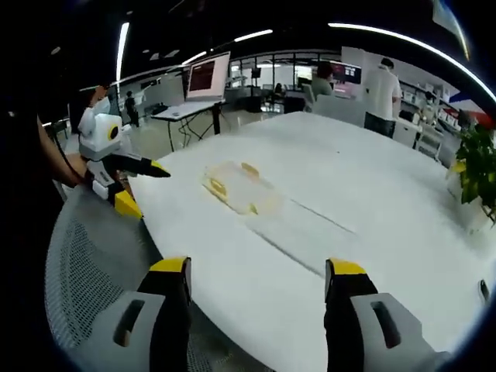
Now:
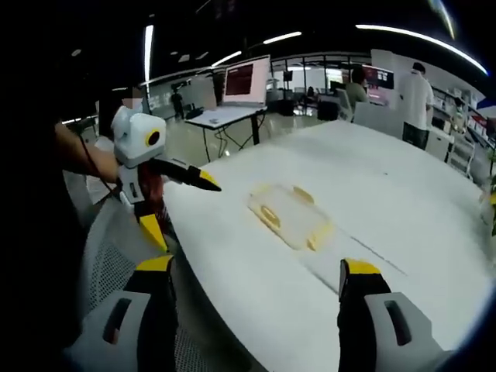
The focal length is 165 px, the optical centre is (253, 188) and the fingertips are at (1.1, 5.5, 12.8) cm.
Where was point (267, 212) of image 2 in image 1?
[215, 184]
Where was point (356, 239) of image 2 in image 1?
[306, 206]
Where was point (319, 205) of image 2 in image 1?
[266, 178]
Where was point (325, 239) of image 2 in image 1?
[269, 205]
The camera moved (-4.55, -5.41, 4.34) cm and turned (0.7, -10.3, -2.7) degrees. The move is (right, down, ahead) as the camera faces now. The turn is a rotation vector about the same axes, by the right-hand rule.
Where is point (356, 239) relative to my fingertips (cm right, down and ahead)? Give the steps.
Match in image 1: (306, 206)
Lens distortion: too large to triangulate
Depth ≈ 25.9 cm
Right of the camera ≈ 19.7 cm
Down from the camera ≈ 9.7 cm
From the fingertips = (right, down, depth) - fingertips = (19.7, 9.7, 25.9) - (1.1, 5.5, 12.8) = (18.6, 4.2, 13.1) cm
Is that point where the fingertips would close? no
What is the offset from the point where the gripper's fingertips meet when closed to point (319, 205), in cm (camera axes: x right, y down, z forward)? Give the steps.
Match in image 1: (266, 178)
Lens distortion: too large to triangulate
Depth ≈ 34.9 cm
Right of the camera ≈ 14.8 cm
Down from the camera ≈ 4.0 cm
From the fingertips = (right, down, depth) - fingertips = (14.8, 4.0, 34.9) - (1.1, 5.5, 12.8) = (13.7, -1.5, 22.1) cm
Is that point where the fingertips would close? no
